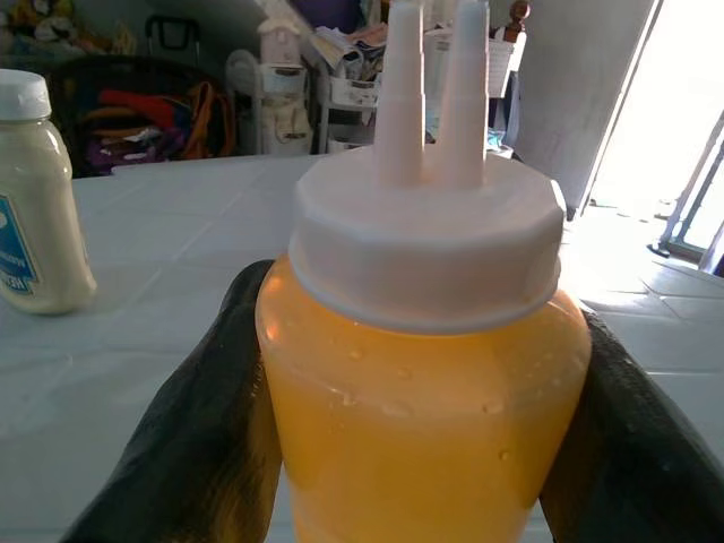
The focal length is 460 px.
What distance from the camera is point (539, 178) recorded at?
0.07m

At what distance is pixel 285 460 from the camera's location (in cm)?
7.1

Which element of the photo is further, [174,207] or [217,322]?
[174,207]

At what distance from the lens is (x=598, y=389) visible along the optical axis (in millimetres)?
62

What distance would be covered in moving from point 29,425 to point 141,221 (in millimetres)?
259

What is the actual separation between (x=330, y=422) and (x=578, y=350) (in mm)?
35

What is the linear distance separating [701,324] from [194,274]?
0.43 metres

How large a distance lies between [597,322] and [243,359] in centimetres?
5.4

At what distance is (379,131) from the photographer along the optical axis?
62 mm

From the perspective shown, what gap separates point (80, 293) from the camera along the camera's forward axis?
29.7cm

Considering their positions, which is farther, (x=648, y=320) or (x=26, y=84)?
(x=648, y=320)

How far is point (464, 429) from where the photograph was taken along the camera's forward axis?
5.6 centimetres

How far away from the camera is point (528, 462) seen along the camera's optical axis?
62 mm

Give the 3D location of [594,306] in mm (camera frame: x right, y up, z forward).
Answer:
(205, -33, 401)

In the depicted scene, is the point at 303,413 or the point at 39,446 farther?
the point at 39,446

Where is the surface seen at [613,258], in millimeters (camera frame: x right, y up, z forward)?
(278, 11, 502)

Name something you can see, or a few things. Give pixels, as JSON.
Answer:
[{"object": "upright orange bottle", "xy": [421, 373]}]

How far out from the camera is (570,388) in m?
0.06
